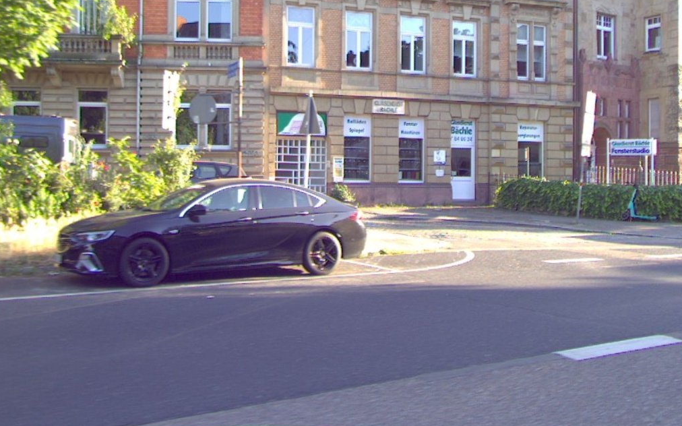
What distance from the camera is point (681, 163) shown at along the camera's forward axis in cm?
2999

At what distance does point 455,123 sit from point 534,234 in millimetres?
10730

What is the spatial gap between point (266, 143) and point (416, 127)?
6.32 meters

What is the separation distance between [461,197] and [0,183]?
17.8 meters

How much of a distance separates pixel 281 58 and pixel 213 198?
14.1 meters

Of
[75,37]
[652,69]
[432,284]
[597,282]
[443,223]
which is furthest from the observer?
[652,69]

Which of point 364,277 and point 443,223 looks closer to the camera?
point 364,277

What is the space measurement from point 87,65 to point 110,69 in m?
1.29

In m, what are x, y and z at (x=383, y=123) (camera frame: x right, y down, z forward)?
(1.63, -3.34, 25.77)

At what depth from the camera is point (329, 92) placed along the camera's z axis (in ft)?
81.7

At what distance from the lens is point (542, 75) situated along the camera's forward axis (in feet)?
92.4

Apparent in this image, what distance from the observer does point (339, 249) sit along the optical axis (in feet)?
34.9

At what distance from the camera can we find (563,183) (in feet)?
78.9

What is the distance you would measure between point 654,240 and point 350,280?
35.1 ft

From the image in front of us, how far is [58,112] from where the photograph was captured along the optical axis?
22889 mm

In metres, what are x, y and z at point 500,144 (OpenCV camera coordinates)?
(6.47, -2.72, 27.51)

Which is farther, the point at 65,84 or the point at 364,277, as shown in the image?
the point at 65,84

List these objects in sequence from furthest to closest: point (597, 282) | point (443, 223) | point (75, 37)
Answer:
point (75, 37)
point (443, 223)
point (597, 282)

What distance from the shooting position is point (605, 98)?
97.8ft

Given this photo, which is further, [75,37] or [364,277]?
[75,37]

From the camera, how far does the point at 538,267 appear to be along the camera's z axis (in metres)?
11.4

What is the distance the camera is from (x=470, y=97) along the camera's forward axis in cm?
2697

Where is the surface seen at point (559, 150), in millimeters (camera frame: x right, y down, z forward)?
(9193, -2569, 28630)
